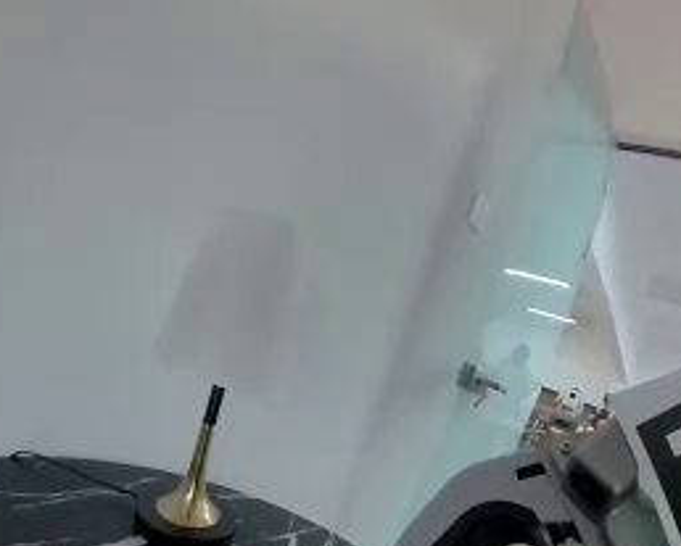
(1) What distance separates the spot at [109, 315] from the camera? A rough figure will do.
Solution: 53 cm
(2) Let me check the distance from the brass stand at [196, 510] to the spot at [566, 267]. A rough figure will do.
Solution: 168 cm
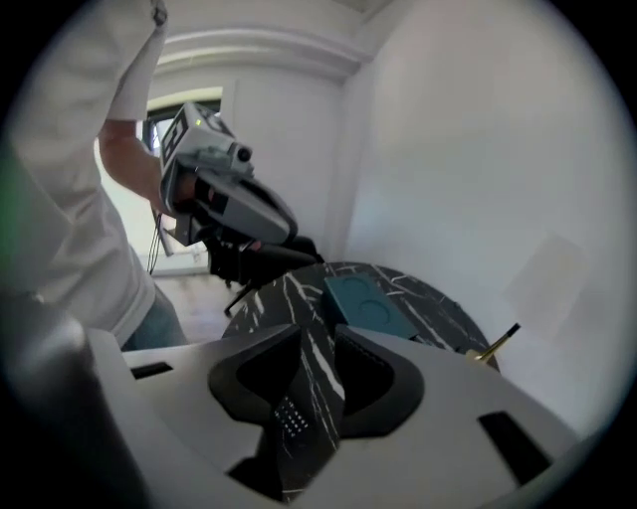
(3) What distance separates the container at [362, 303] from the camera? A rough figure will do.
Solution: 36 cm
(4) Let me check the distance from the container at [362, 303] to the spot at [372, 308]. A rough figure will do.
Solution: 3 cm
